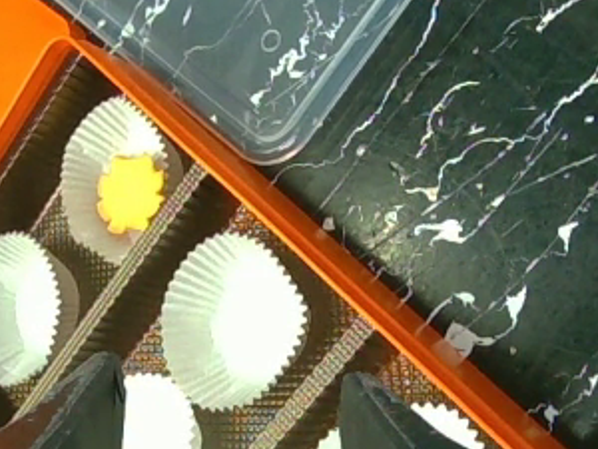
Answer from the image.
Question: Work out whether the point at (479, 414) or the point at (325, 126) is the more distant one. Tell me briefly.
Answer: The point at (325, 126) is further.

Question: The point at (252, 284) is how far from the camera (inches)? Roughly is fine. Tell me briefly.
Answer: The point at (252, 284) sits about 13 inches away.

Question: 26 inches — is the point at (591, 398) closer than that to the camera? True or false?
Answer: true

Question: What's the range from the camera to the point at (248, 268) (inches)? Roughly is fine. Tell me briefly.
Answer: 13 inches.

